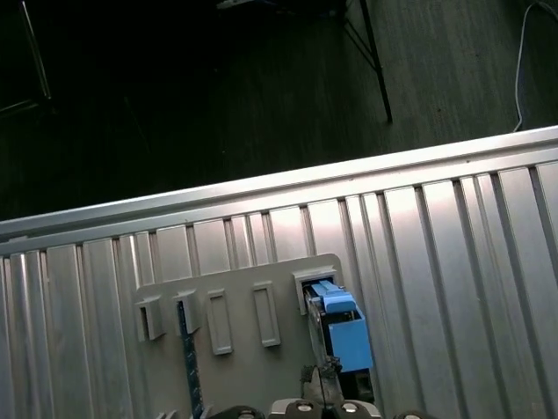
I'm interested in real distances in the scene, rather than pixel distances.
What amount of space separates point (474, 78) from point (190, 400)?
1.259m

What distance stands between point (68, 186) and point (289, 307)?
111.5 cm

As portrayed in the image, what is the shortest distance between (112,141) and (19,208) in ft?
1.260

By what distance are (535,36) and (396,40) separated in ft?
1.487

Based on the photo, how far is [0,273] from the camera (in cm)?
35.5

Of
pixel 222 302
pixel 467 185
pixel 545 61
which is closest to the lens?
pixel 222 302

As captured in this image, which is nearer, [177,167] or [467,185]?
[467,185]

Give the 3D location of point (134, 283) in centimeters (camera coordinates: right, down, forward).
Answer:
(-14.5, 7.5, 34.9)

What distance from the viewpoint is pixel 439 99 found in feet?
3.751

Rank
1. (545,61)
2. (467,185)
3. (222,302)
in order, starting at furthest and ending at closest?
1. (545,61)
2. (467,185)
3. (222,302)

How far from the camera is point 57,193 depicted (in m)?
1.164

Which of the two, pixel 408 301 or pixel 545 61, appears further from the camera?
pixel 545 61

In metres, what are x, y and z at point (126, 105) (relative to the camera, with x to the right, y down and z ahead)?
(-0.526, -0.358, 1.192)

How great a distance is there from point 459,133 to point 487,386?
96.8 cm

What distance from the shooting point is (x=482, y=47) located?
1161 millimetres

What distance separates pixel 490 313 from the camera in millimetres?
339

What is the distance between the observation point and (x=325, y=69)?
3.868 feet

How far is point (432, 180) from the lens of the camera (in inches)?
13.95

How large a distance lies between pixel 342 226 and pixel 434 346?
0.148 m

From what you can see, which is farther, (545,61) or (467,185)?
(545,61)

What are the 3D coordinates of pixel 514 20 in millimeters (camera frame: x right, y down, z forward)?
(793, -634, 1165)

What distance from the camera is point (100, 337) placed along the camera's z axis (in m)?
0.345

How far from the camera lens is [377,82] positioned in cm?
116.7
